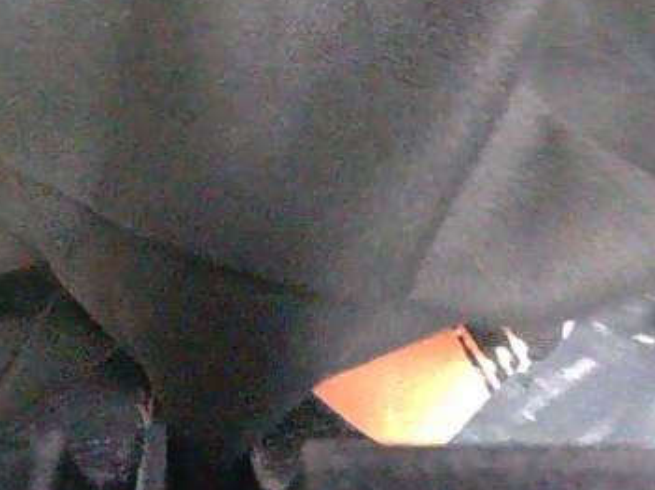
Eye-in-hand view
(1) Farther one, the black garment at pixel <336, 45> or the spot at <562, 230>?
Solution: The spot at <562, 230>.
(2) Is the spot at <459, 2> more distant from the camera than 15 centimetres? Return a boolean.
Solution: False
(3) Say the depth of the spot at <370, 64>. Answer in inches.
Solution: 3.6 inches.
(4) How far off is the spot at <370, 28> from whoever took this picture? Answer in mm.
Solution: 90 millimetres.
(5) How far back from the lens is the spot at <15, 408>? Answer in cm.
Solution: 12.3 centimetres.
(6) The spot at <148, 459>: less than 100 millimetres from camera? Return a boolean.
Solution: True
